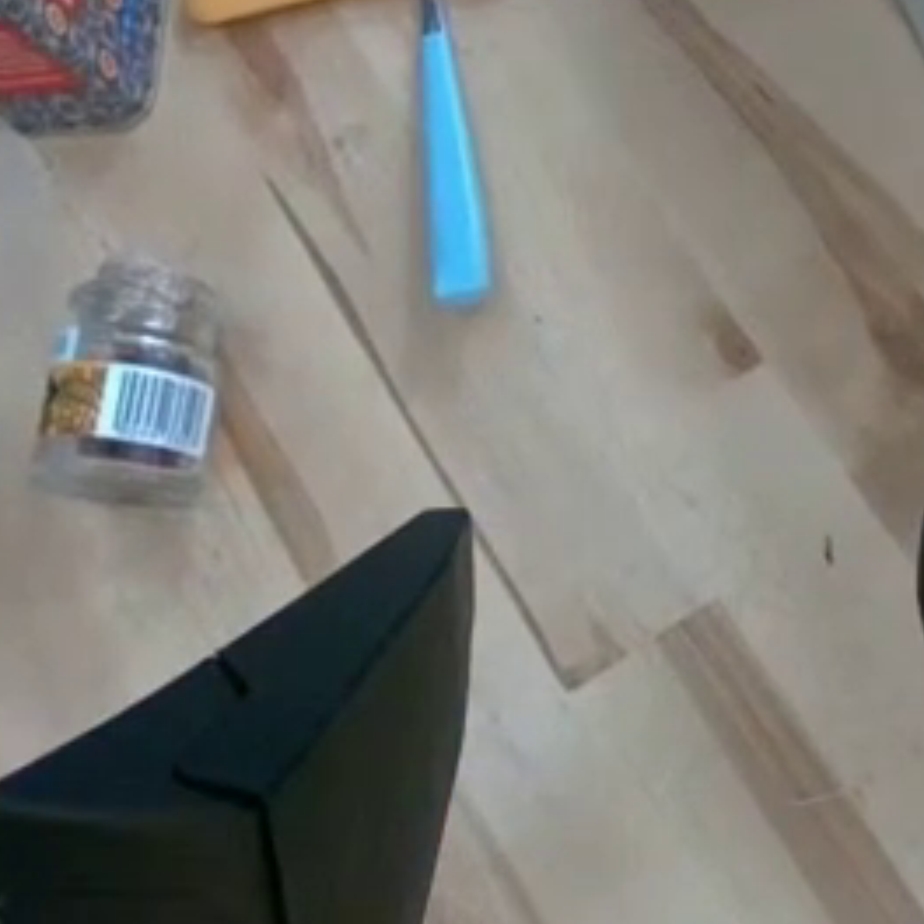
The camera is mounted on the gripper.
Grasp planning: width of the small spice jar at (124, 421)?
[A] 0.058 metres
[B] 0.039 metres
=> B
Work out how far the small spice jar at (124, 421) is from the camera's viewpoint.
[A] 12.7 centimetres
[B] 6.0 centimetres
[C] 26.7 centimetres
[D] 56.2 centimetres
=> C
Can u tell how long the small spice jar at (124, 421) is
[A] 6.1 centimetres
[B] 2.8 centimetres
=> A
